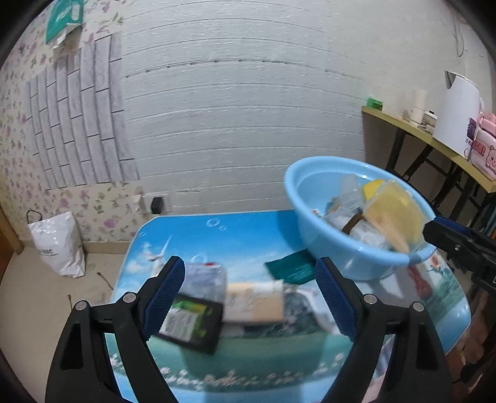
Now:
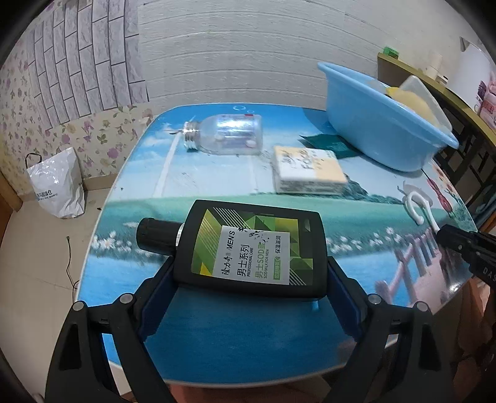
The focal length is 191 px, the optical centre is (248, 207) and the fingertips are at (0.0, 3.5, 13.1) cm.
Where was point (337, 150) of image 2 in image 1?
[298, 278]
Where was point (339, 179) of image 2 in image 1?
[276, 318]
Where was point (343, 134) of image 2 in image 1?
[310, 248]
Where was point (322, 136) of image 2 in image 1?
[287, 258]
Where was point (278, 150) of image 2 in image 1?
[228, 292]
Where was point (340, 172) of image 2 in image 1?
[279, 310]
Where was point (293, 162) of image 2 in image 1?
[235, 304]
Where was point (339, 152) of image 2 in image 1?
[300, 279]
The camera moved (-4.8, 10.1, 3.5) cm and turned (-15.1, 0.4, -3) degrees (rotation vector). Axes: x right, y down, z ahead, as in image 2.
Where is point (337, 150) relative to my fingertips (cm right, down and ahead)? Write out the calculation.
In image 1: (298, 278)
Lens distortion: too large to triangulate
Depth ≈ 20.3 cm
Right of the camera ≈ 10.5 cm
Down from the camera ≈ -6.7 cm
Offset = (right, down, depth) − fingertips = (10.5, -6.7, 20.3) − (0.0, 3.5, 13.1) = (10.5, -10.2, 7.2) cm
Between the fingers? no
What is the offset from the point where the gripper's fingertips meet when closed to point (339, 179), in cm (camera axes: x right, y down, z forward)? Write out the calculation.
In image 1: (276, 318)
Lens distortion: too large to triangulate
Depth ≈ 15.4 cm
Right of the camera ≈ 8.0 cm
Down from the camera ≈ -2.5 cm
Offset = (right, down, depth) − fingertips = (8.0, -2.5, 15.4) − (0.0, 3.5, 13.1) = (8.0, -6.0, 2.3) cm
Between the fingers? no
